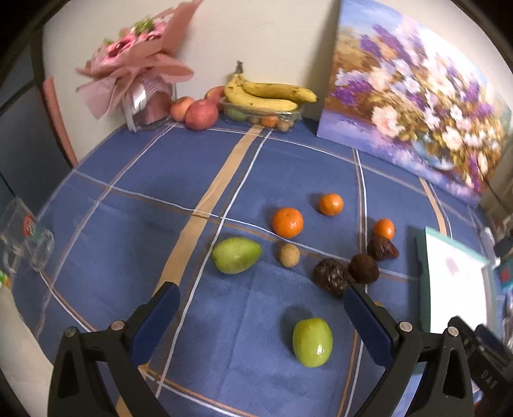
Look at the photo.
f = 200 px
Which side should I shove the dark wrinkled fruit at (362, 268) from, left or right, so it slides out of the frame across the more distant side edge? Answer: Right.
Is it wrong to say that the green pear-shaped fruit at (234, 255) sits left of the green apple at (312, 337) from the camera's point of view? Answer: No.
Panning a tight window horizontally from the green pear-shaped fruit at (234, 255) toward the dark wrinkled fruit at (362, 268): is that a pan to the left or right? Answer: Right.
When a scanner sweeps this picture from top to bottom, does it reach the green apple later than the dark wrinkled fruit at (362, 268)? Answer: Yes.
